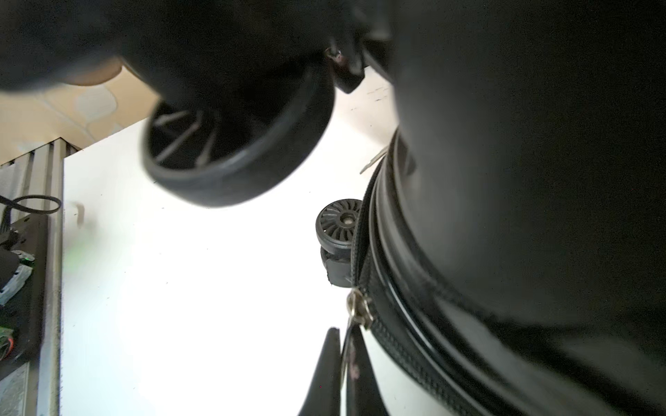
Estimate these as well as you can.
<question>So how far away from us is pixel [185, 261] in this picture? Use centimeters. No need to be exact. Leave out the unit.</question>
<answer>24</answer>
<question>How far is pixel [313, 291] from me, looking through this camera? Use centimeters. No need to be exact. Leave out the unit.</question>
<answer>20</answer>
<question>Need the closer of pixel [331, 362] and pixel [225, 320] to the camera.</question>
<answer>pixel [331, 362]</answer>
